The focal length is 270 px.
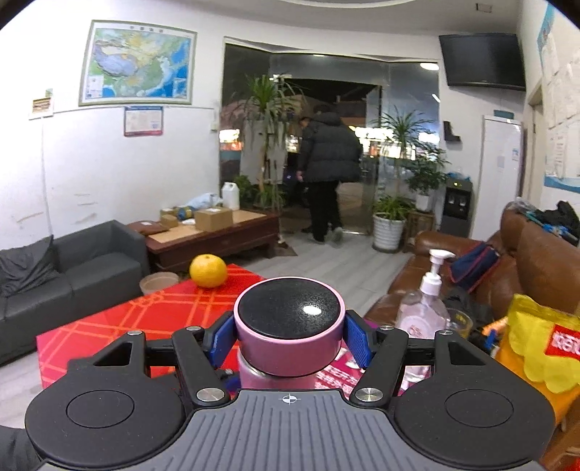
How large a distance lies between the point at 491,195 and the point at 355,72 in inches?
87.81

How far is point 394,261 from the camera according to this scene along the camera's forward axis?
2726 millimetres

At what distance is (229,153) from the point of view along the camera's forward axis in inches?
111.38

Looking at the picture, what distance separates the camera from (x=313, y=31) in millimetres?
2622

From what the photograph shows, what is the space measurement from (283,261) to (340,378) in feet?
7.498

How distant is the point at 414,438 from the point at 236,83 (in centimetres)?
328.9

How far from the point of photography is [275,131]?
2.833m

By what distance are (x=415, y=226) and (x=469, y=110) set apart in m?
1.551

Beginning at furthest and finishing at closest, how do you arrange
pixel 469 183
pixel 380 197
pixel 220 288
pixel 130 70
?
pixel 380 197, pixel 469 183, pixel 130 70, pixel 220 288

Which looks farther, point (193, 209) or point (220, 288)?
point (193, 209)

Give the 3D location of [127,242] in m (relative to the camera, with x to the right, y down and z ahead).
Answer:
(-1.255, -0.059, 1.785)

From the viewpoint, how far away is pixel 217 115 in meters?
2.590

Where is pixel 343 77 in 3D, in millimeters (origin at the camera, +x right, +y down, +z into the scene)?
(650, -2214, 2927)

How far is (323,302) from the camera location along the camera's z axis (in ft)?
0.428

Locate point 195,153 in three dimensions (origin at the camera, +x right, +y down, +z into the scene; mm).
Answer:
(-993, -994, 2545)

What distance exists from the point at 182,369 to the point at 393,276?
2.559m

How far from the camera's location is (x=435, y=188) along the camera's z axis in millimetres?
2753

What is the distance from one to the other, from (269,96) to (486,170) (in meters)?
2.366

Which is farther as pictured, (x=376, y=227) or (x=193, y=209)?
(x=376, y=227)

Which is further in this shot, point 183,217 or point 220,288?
point 183,217

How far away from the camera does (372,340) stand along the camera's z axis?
0.316ft

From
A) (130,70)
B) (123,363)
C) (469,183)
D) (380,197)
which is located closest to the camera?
(123,363)

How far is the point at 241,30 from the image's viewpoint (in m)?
2.354
